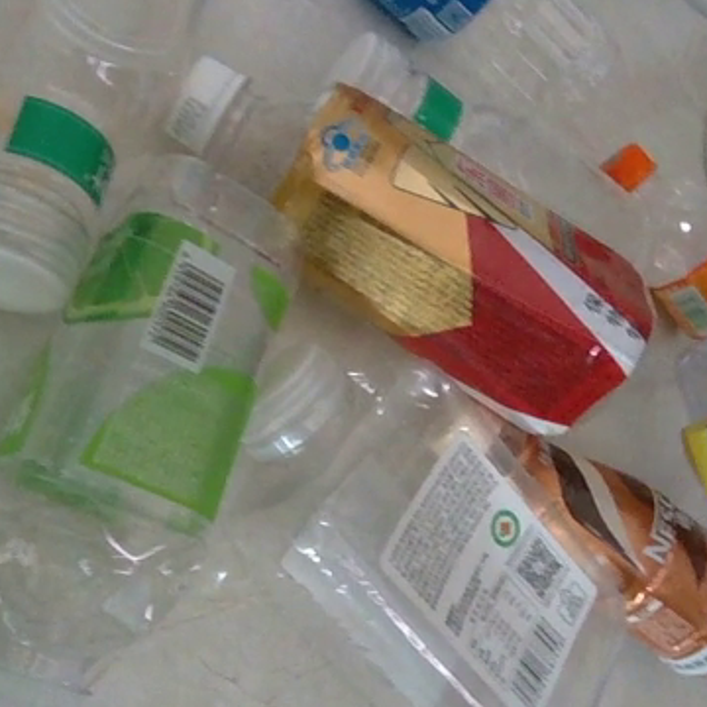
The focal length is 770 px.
(1) After a quarter turn to the right, which edge would the orange cap @ x=627, y=167 be closer to, the bottom or top?
Solution: bottom
(2) Suppose a check flags an error unless the orange cap @ x=627, y=167 sits left of the gripper from the camera's view. Would the check pass?
Solution: no
